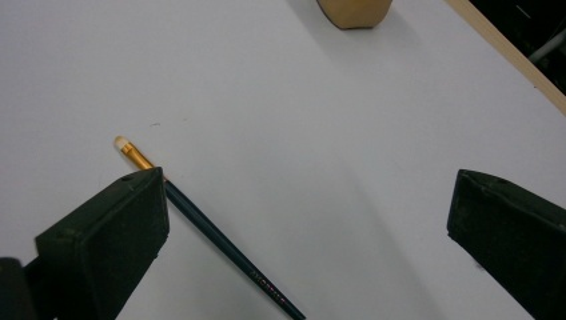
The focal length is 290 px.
camera to the pencil at <219, 236> distance pls 16.2 centimeters
What's the distance from my viewpoint to pixel <446, 204>? 21.9 centimeters
Out of pixel <477, 76> and pixel <124, 266>, which one is the farther away? Pixel <477, 76>
When you look at this picture and think about how far things are from the camera, which would you say is nearer, pixel <494, 74> or pixel <108, 204>? Pixel <108, 204>
Measure how far the pencil at <219, 236> and pixel <124, 266> are from each other. 9.7 centimeters
Measure the straight-line distance from pixel <477, 76> to pixel <260, 127>. 25.1 centimeters
How far off is pixel <275, 142> from whoever took this picture? 20.8 centimeters
